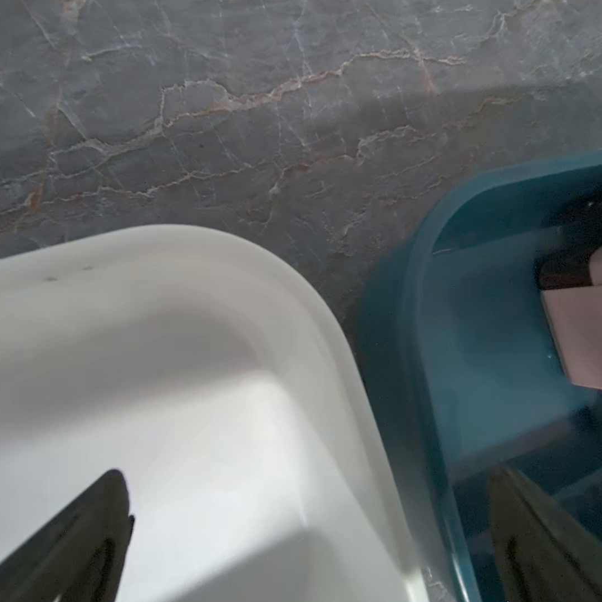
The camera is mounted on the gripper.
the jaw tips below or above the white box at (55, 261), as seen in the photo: below
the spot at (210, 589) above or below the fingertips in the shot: below
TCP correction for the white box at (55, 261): 57 mm to the left / 53 mm up
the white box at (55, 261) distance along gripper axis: 17 mm
